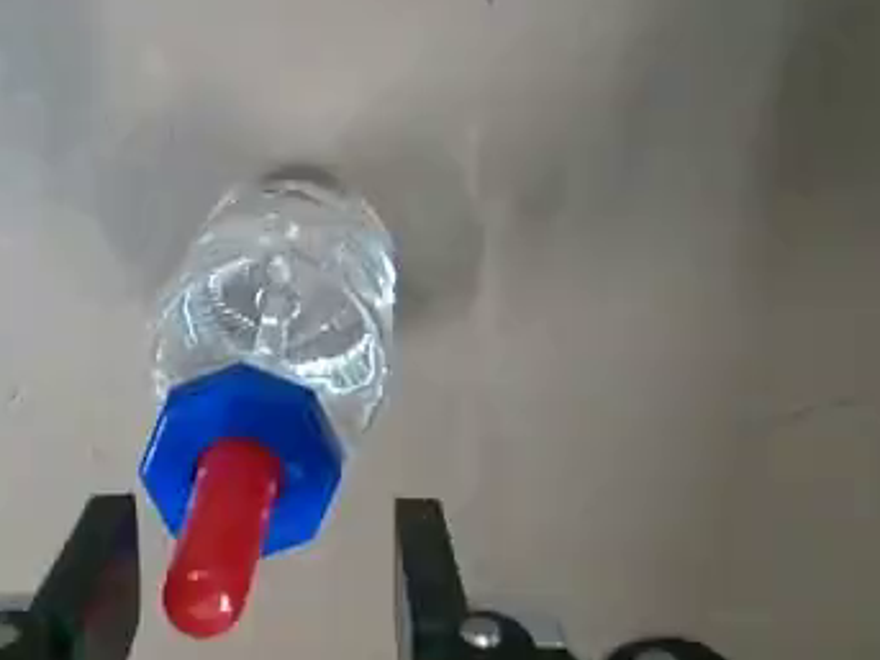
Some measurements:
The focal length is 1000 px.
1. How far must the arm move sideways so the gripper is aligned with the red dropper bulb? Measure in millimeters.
6mm left
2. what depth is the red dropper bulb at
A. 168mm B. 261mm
A.
